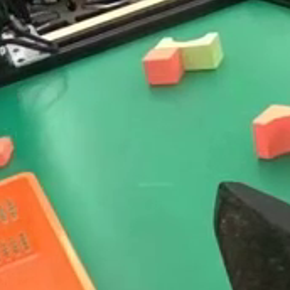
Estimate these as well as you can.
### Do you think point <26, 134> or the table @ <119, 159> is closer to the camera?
The table @ <119, 159>, it seems.

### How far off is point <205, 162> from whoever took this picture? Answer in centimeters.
Close to 42.6 cm.

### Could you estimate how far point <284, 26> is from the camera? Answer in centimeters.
Somewhere near 62.7 cm.

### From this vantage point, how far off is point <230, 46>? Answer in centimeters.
Maybe 61.0 cm.

